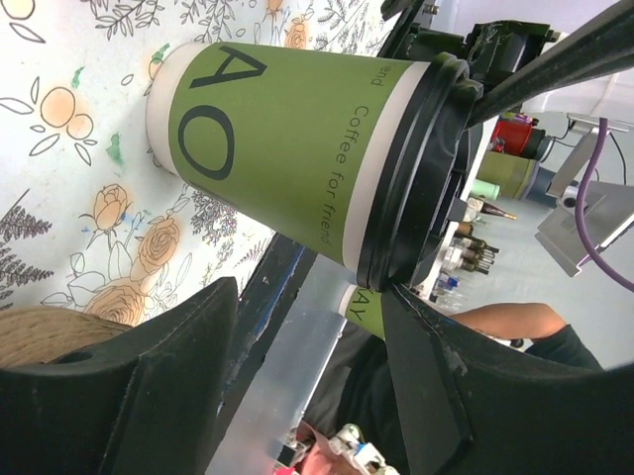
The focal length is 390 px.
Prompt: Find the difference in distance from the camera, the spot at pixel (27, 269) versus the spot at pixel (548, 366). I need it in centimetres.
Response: 6.5 cm.

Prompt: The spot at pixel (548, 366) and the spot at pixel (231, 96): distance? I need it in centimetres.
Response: 12.1 cm.

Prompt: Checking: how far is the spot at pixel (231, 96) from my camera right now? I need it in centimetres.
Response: 13.6 cm.

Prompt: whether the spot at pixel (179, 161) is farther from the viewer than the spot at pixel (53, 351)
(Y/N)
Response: Y.

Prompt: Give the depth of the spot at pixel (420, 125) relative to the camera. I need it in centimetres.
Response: 10.8 cm.

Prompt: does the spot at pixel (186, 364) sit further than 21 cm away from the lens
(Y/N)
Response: N.

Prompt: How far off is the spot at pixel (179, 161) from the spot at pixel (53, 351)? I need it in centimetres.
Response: 8.2 cm.

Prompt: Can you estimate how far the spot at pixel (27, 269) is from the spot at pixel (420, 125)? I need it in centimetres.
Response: 13.8 cm.

